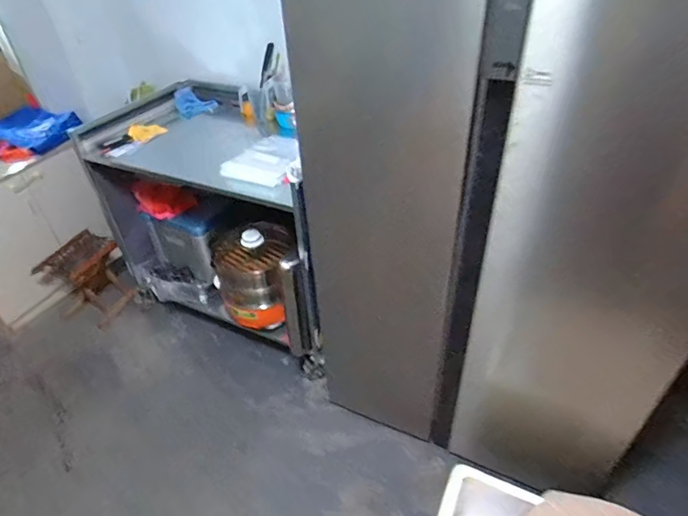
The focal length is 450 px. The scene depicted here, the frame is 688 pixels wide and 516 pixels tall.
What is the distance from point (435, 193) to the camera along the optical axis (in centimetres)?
104.2

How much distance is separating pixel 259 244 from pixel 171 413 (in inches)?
29.38

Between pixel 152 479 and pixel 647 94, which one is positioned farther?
pixel 152 479

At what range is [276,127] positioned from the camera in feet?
5.649

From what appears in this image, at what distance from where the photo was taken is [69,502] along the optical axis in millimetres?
1438

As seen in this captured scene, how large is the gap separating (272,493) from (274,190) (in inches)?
37.77

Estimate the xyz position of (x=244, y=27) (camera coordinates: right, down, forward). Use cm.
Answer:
(-37.7, -86.8, 167.1)

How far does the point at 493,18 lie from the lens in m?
0.723

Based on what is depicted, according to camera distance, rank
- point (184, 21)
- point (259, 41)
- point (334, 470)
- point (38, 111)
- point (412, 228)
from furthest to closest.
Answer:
point (38, 111) > point (184, 21) > point (259, 41) > point (334, 470) > point (412, 228)

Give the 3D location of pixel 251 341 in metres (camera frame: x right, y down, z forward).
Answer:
(-0.387, 0.350, 1.849)

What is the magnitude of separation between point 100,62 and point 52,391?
1.448 metres

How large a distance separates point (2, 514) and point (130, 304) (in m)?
0.874

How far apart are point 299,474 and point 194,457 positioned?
396mm

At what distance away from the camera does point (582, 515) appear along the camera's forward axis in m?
1.080

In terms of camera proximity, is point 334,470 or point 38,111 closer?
point 334,470

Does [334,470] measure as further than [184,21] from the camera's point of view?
No

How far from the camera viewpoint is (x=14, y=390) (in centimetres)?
171.3

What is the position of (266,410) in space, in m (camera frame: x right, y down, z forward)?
(-0.289, 0.568, 1.649)

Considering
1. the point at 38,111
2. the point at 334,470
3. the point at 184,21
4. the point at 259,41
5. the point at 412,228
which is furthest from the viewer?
the point at 38,111

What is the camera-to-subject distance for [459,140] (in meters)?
0.915

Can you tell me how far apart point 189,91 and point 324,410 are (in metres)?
1.418

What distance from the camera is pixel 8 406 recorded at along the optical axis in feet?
5.460

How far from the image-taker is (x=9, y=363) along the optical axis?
180.6 centimetres
